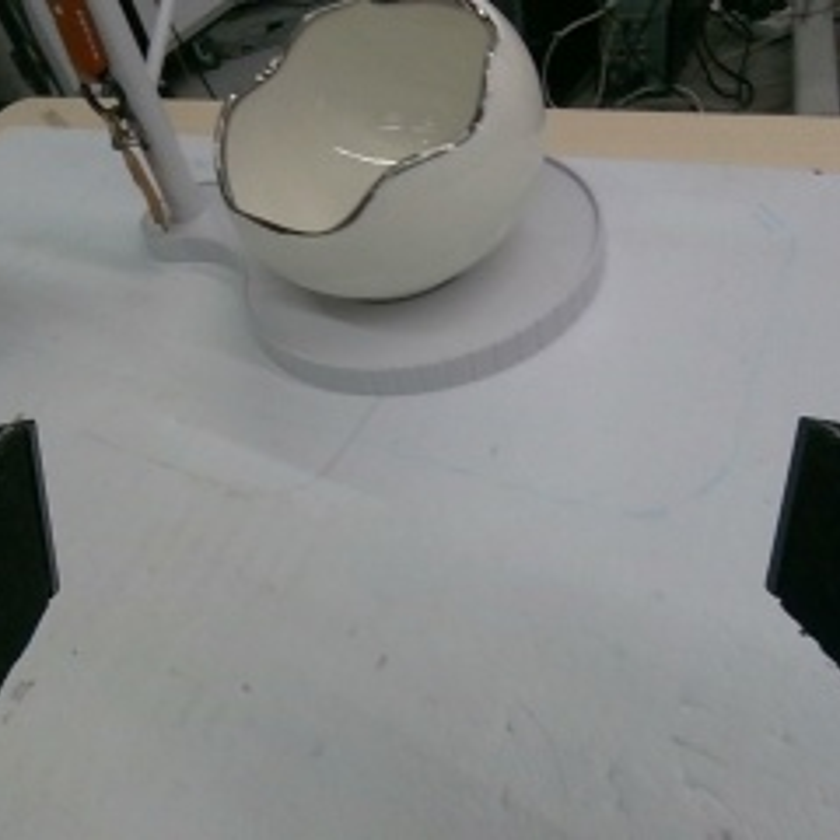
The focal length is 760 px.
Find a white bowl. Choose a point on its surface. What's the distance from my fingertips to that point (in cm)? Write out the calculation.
Where the fingertips would meet: pixel (389, 463), depth ≈ 11.2 cm
White bowl: pixel (376, 141), depth ≈ 35.7 cm
Forward = object depth - fingertip depth = 35.7 - 11.2 = 24.5 cm
Right of the fingertips ≈ 1.3 cm
Down from the fingertips ≈ -13.7 cm
Straight-line distance = sqrt(forward^2 + right^2 + down^2) = sqrt(24.5^2 + 1.3^2 + (-13.7)^2) = 28.1 cm
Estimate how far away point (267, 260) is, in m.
0.307
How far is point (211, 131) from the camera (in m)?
0.562
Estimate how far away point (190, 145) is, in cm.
51.6
